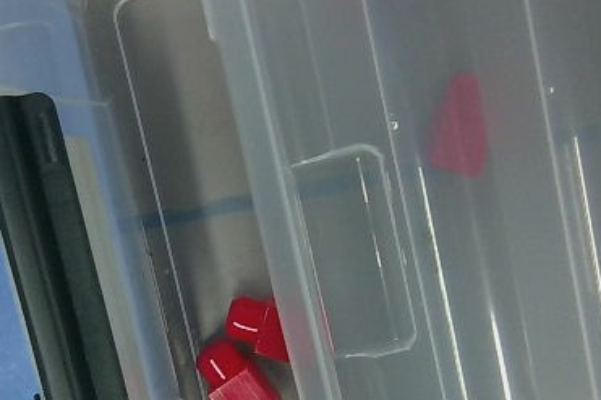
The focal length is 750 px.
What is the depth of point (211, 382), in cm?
45.5
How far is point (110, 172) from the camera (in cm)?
44.3
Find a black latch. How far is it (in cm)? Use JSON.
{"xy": [62, 319], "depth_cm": 29.1}
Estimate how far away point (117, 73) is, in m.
0.451
